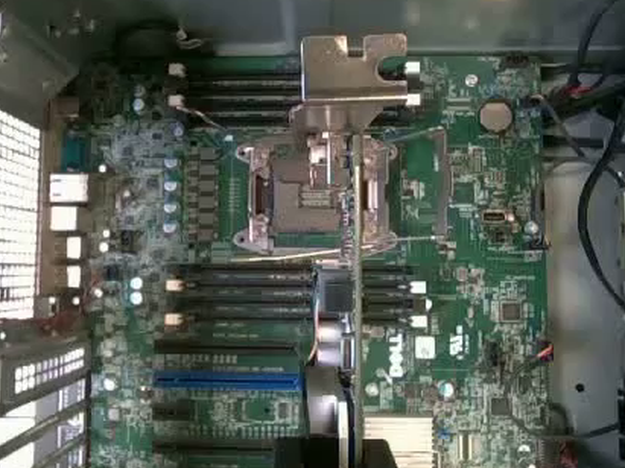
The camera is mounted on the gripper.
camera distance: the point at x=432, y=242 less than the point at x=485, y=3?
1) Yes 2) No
2
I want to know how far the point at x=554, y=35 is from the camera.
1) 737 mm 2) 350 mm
2
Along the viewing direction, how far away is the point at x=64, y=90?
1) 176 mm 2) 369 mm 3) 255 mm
2
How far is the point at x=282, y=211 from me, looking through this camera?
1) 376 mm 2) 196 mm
1
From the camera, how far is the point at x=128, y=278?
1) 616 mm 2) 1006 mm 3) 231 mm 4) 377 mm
4
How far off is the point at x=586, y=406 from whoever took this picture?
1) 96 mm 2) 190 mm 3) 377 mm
3
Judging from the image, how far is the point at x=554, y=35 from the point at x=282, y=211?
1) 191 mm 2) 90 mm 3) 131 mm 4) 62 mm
1
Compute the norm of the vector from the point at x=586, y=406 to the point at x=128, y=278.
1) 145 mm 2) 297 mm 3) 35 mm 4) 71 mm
2
